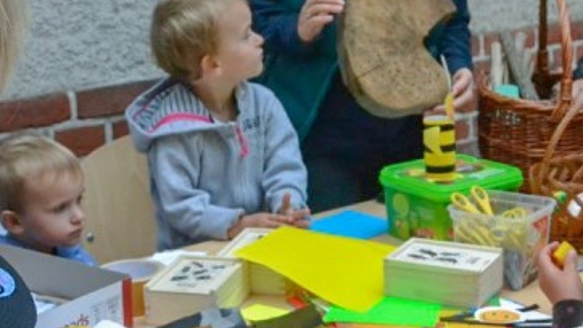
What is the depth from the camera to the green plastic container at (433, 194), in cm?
227.5
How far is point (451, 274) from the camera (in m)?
1.955
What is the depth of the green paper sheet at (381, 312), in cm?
190.5
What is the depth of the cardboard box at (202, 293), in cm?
191.3
